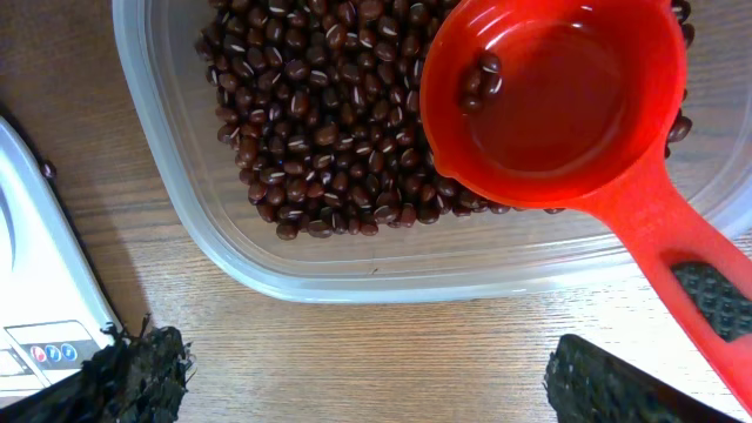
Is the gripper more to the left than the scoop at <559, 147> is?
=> Yep
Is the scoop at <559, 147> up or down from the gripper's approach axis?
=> Up
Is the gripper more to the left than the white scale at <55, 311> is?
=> Nope
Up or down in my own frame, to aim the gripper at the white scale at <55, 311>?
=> Down
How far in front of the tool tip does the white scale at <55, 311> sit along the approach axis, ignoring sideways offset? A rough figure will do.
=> 11 centimeters
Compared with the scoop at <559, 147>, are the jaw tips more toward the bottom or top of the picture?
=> Bottom
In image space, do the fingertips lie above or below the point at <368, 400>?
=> Above
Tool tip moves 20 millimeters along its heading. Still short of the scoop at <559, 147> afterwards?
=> Yep
